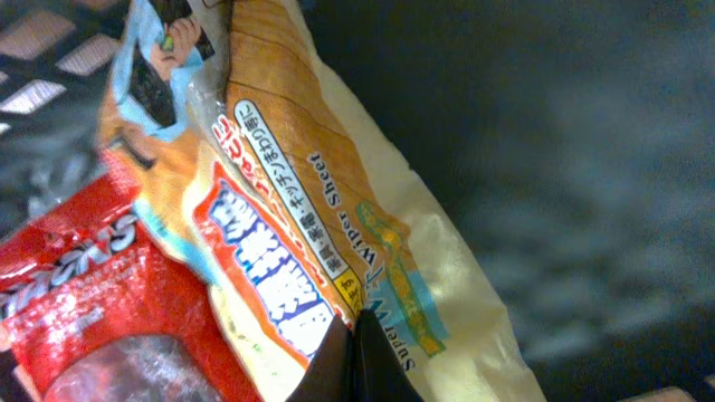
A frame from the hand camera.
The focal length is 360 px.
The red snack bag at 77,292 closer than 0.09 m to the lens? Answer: no
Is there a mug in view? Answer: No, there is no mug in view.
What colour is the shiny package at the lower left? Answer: Mostly red
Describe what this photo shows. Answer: A soft, crumpled plastic packet with Japanese writing and the English words "Wiper Sheet" lies diagonally across the view, with the dark tips of a gripper at the bottom edge. A shiny red package is partly visible at the lower left. The background is dark and blurry, with a lattice of pale openings at the upper left.
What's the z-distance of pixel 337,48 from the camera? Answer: 0.161 m
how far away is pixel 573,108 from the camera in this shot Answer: 0.155 m
